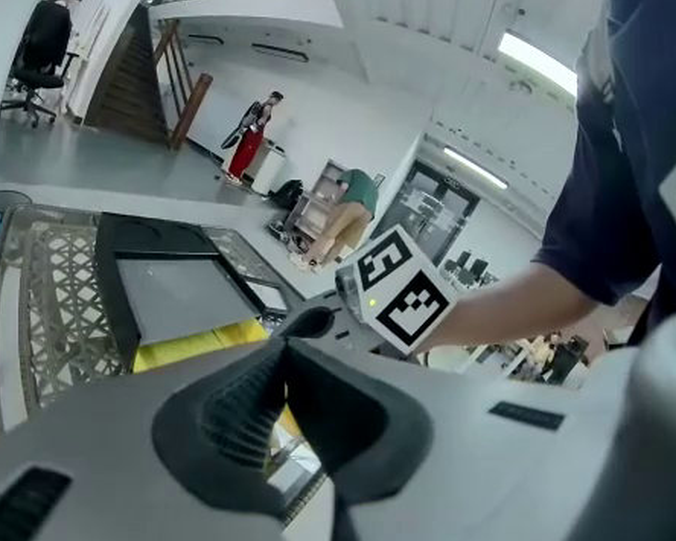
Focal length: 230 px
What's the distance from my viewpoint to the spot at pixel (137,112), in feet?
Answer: 6.4 feet.
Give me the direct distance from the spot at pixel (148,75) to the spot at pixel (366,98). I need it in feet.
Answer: 12.6 feet.
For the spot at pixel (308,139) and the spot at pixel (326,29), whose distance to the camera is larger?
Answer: The spot at pixel (308,139).
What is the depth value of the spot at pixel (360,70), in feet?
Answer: 9.3 feet.
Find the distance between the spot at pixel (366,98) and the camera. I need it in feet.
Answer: 9.9 feet.
